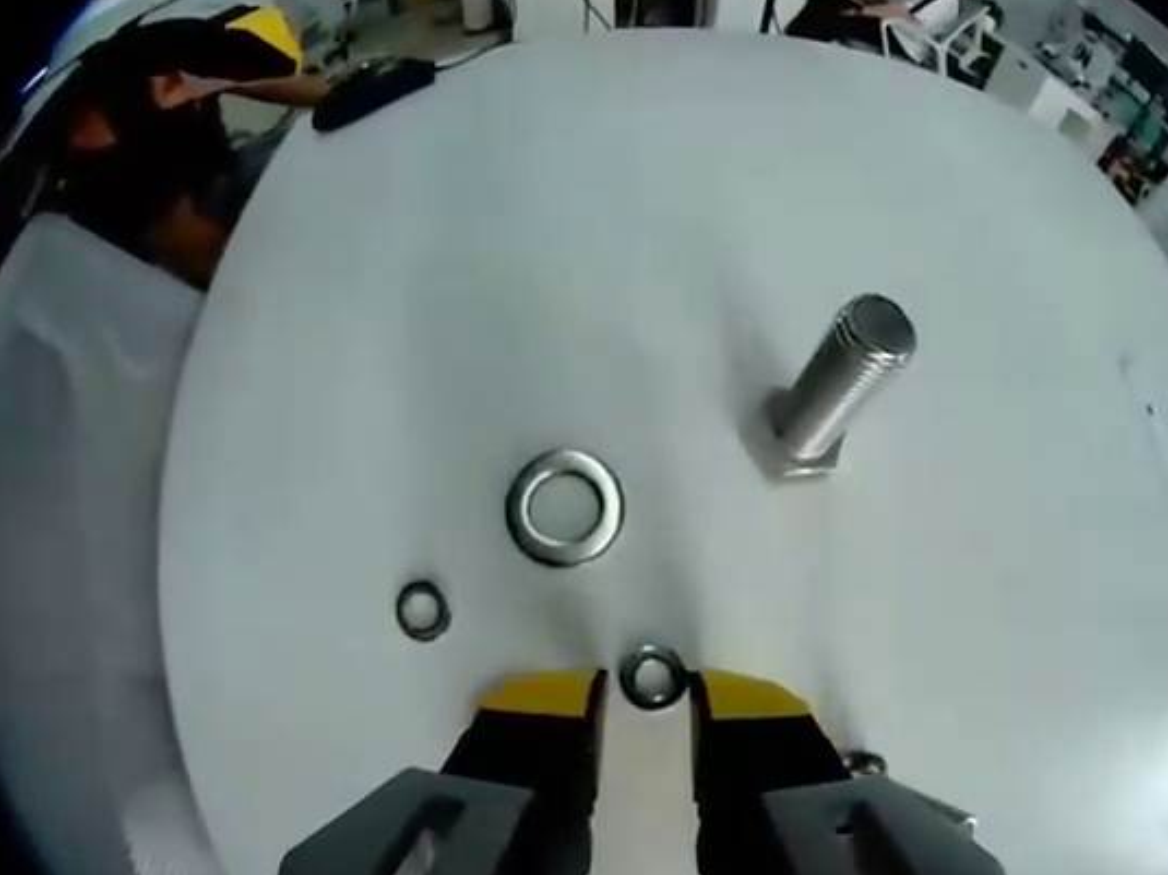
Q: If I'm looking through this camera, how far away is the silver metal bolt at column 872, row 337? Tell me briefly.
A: Close to 0.083 m.
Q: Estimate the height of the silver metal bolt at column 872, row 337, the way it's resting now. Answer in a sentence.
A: It's 0.066 m tall.
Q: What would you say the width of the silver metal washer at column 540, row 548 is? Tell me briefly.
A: The silver metal washer at column 540, row 548: about 0.035 m.
